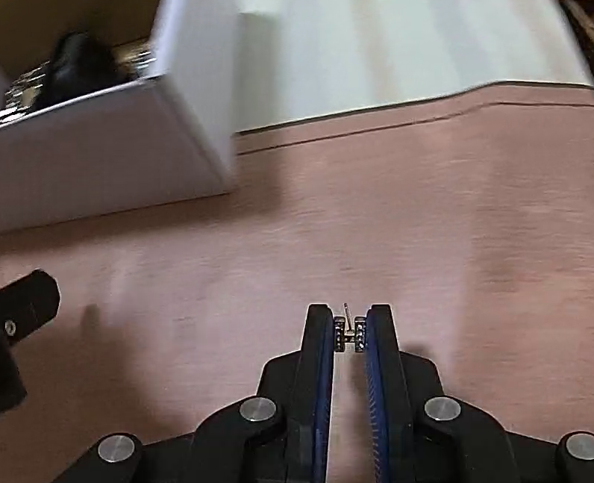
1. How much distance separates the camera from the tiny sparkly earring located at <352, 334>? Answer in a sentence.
The camera's distance to the tiny sparkly earring located at <352, 334> comes out to 13.1 centimetres.
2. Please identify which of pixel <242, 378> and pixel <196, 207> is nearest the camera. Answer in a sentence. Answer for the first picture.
When pixel <242, 378> and pixel <196, 207> are compared by distance to the camera, the closer is pixel <242, 378>.
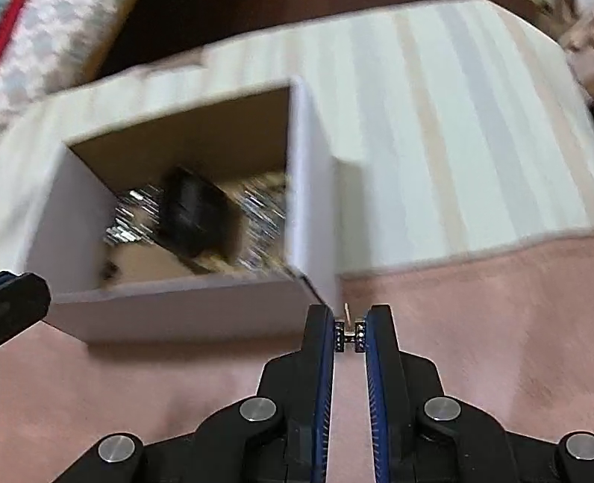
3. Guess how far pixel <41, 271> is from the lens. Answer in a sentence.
Relative to the camera, pixel <41, 271> sits at a depth of 25.8 centimetres.
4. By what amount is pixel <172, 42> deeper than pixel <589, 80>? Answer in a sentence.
The depth of pixel <172, 42> exceeds that of pixel <589, 80> by 84.9 centimetres.
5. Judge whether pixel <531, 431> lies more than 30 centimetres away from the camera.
nope
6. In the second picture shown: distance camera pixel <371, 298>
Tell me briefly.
In camera coordinates, pixel <371, 298> has a depth of 24.4 centimetres.
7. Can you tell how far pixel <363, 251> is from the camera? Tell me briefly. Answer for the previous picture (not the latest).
The distance from the camera to pixel <363, 251> is 16.6 centimetres.
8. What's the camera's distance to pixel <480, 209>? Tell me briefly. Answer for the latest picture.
The camera is separated from pixel <480, 209> by 24.9 centimetres.
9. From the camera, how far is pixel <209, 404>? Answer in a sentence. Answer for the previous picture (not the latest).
By my estimate, pixel <209, 404> is 15.6 centimetres from the camera.
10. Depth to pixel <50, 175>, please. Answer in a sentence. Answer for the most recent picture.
Seen from the camera, pixel <50, 175> lies at a depth of 27.5 centimetres.
